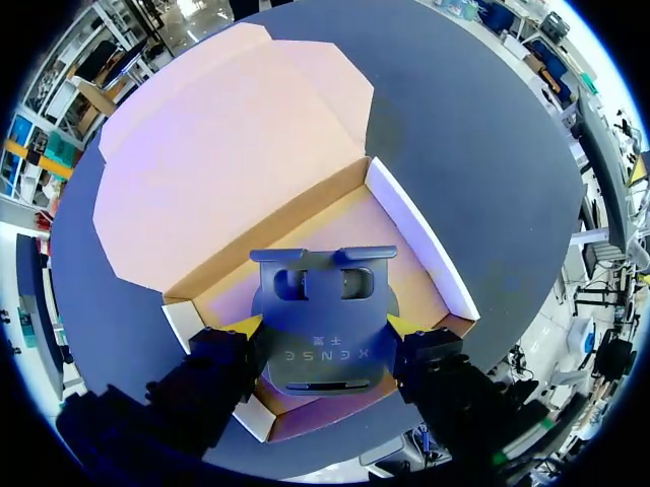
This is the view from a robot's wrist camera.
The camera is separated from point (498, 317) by 155 mm.
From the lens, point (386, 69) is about 194 mm away.
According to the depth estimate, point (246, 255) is 156 mm from the camera.
